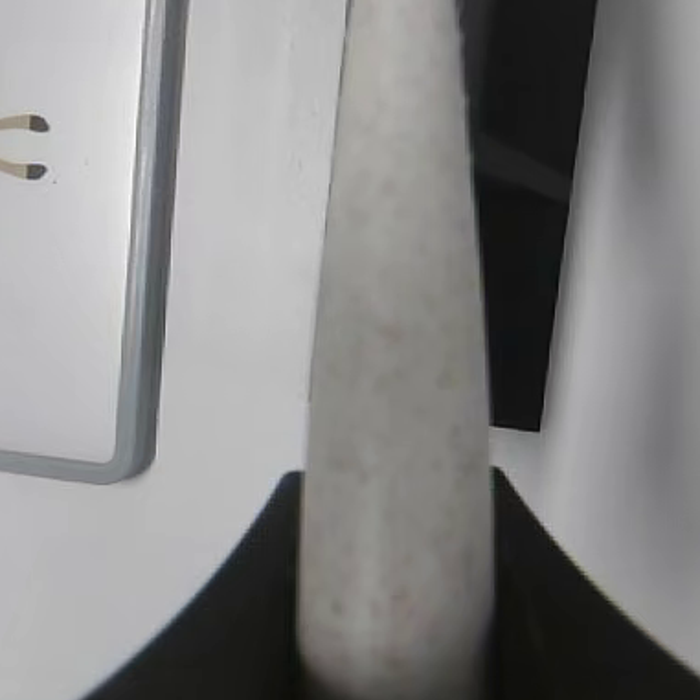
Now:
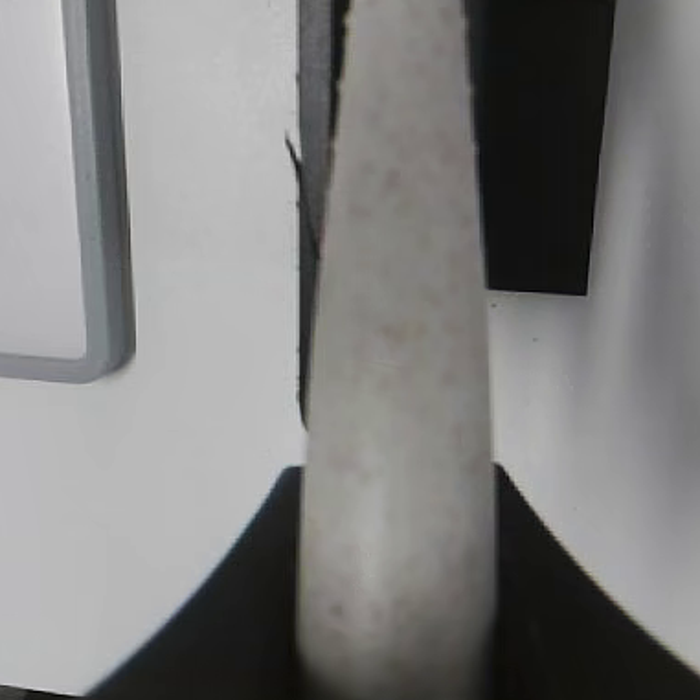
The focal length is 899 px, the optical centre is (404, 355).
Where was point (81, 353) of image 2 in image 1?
[108, 457]
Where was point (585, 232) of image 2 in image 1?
[541, 377]
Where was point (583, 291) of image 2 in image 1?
[536, 428]
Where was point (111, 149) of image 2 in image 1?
[156, 289]
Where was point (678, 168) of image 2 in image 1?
[617, 331]
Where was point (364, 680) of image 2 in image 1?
moved
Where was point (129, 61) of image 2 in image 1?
[181, 221]
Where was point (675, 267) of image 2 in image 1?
[614, 411]
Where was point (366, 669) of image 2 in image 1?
moved
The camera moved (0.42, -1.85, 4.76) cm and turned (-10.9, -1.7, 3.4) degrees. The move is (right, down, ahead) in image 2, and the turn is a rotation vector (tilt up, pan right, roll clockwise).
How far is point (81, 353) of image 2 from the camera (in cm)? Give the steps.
In image 1: (108, 457)
Lens distortion: small
Corrected for the turn = (108, 457) rotated by (10.9, 1.7, -3.4) degrees = (140, 302)
Disparity in x = 140 - 81 = 59 px
Pixels from centre = 140 - 404 = -264 px
Depth = (focal length · move right - pixels from centre · move ahead) / disparity = (899 · 0.42 - (-264) · 4.76) / 59 = (377.58 - (-1256.64)) / 59 = 1634.22 / 59 = 27.7 cm
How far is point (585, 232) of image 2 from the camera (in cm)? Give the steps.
In image 1: (541, 377)
Lens distortion: small
Corrected for the turn = (541, 377) rotated by (10.9, 1.7, -3.4) degrees = (567, 195)
Disparity in y = 195 - 232 = -37 px
Pixels from centre = 195 - 355 = -160 px
Depth = (focal length · move down - pixels from centre · move ahead) / disparity = (899 · (-1.85) - (-160) · 4.76) / (-37) = (-1663.15 - (-761.6)) / (-37) = -901.55 / (-37) = 24.4 cm
